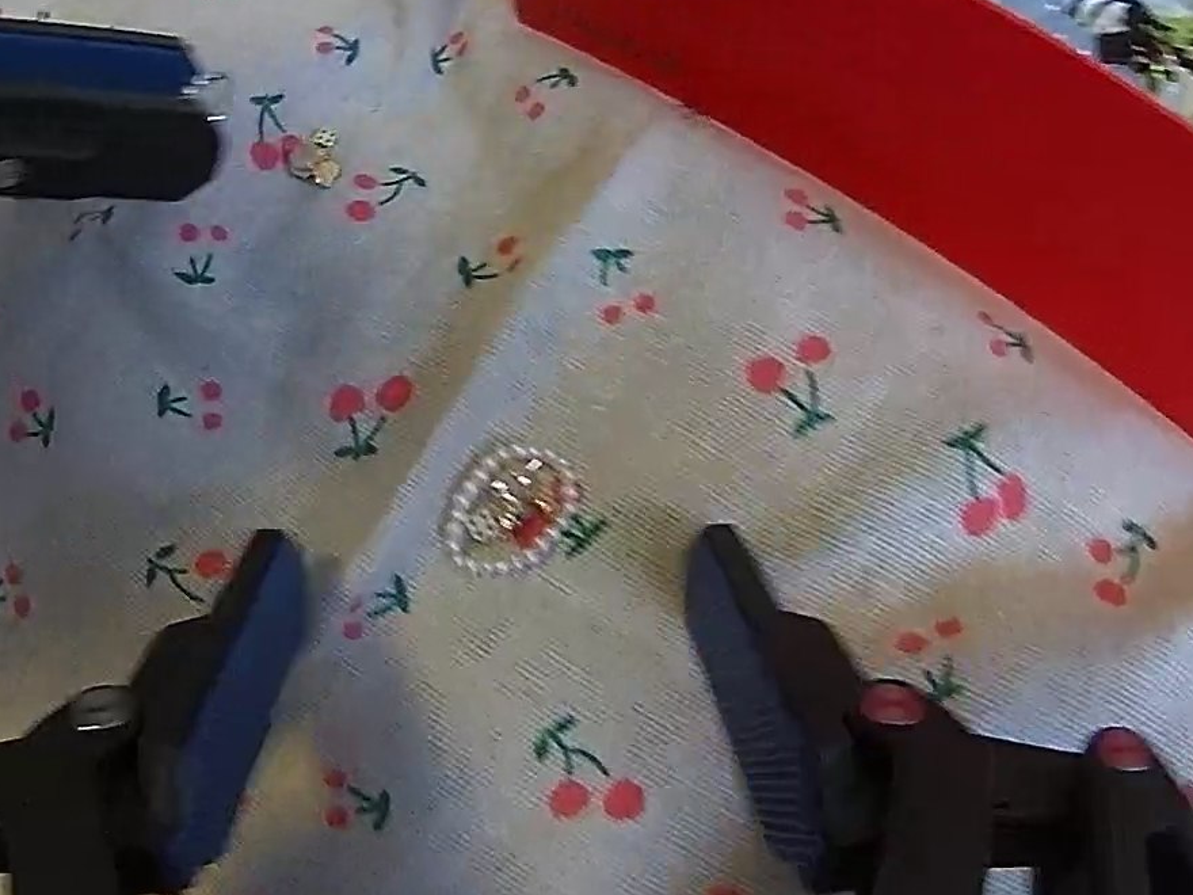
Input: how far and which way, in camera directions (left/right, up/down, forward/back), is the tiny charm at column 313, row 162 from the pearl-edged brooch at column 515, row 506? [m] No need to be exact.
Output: left by 0.04m, up by 0.06m, forward by 0.04m
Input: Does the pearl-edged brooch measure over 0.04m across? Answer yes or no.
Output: no
